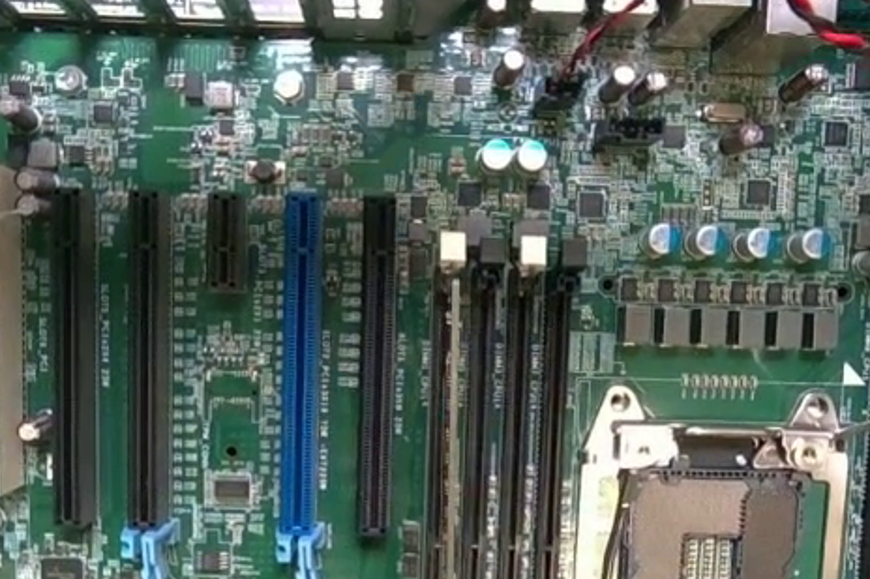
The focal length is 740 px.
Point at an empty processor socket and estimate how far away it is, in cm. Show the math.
Position in the image: (713, 570)
Edges: (619, 566), (793, 576)
Span in pixels = sqrt((793 - 619)**2 + (576 - 566)**2) = 174 px
Physical span ~ 5.0 cm
Distance = focal length * physical span / span in pixels = 740 * 5.0 / 174 = 21.3 cm
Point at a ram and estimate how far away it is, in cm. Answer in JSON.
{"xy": [447, 476], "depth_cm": 20.6}
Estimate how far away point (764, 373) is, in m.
0.207
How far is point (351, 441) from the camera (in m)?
0.208
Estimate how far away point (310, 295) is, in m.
0.195
